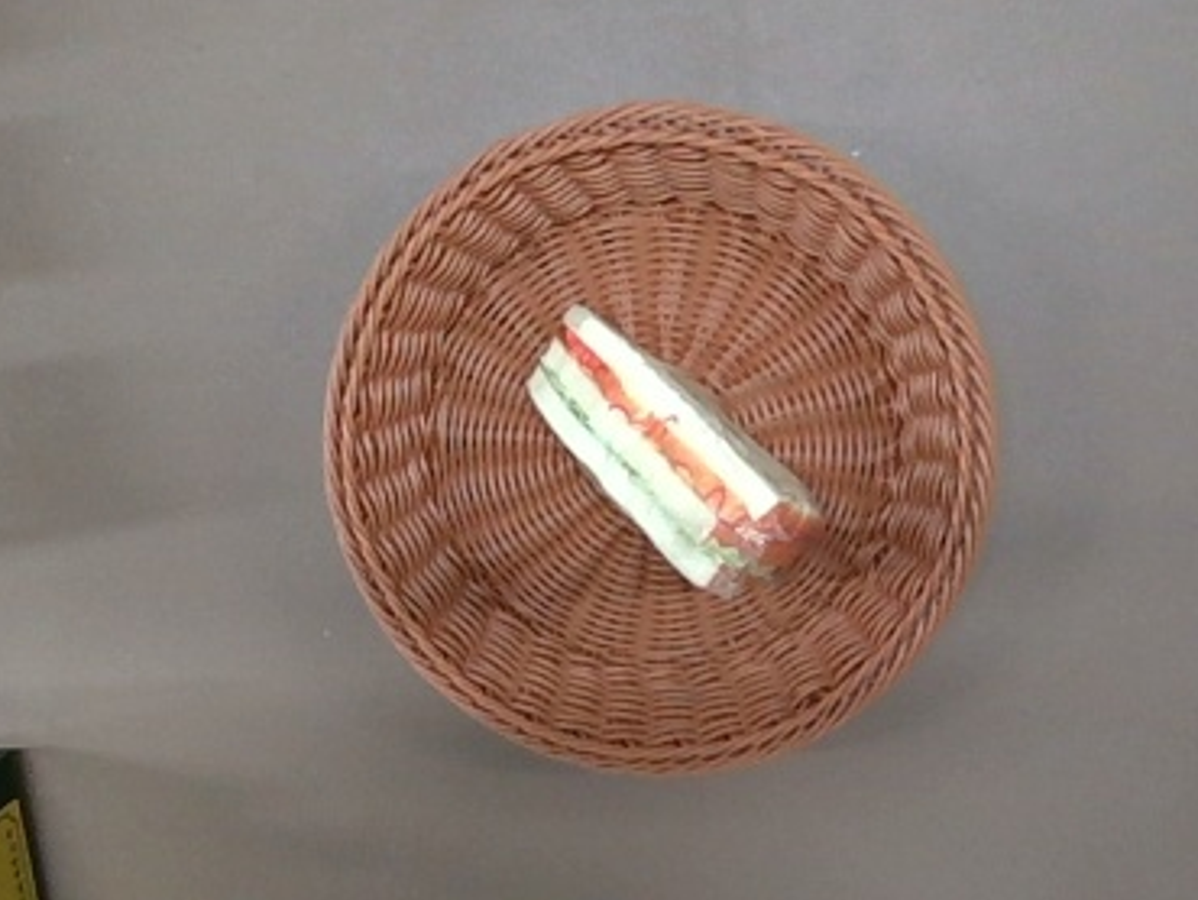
Which object, the sandwich at column 671, row 451 or the basket at column 461, row 412, has the smaller real-world dimensions? -> The sandwich
With the sandwich at column 671, row 451 as the reference, is the basket at column 461, row 412 to its left or right in the image? -> Left
